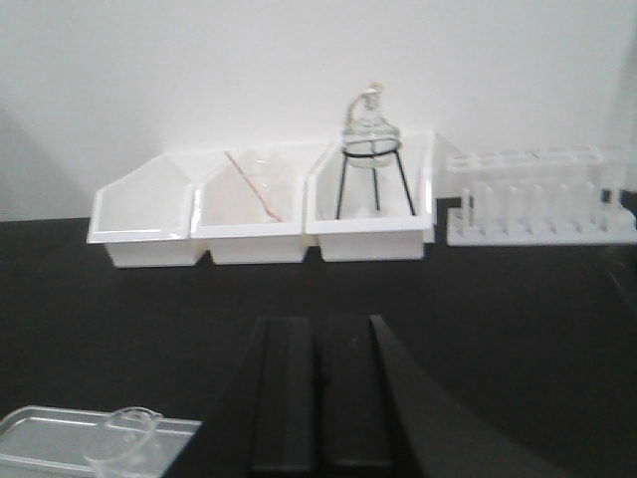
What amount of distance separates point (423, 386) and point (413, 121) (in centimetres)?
70.6

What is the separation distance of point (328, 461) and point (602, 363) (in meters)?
0.419

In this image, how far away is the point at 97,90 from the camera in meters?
0.853

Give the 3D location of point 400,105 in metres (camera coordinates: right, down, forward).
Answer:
(0.126, -0.181, 0.747)

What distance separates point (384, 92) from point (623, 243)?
1.236 ft

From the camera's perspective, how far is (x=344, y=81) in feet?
2.461

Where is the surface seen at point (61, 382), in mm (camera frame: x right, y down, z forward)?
(-256, 158, 496)

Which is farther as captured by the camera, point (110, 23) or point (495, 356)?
point (110, 23)

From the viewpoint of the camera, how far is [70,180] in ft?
3.097

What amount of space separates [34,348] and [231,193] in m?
0.317

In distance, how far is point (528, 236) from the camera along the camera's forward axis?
617mm

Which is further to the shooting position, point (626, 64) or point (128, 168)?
point (128, 168)

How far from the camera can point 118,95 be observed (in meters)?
0.847

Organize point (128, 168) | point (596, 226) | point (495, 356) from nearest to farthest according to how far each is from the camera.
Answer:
1. point (495, 356)
2. point (596, 226)
3. point (128, 168)

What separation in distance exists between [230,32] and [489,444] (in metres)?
0.780

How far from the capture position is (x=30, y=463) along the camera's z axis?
39.7 centimetres

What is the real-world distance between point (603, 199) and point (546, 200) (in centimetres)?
6.7

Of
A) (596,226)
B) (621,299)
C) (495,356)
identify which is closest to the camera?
(495,356)

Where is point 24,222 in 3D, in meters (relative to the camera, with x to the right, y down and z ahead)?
(-0.589, -0.004, 0.997)

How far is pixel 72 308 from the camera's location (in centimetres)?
63.7

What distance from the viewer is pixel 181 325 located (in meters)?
0.561

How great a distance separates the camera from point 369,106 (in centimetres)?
64.1
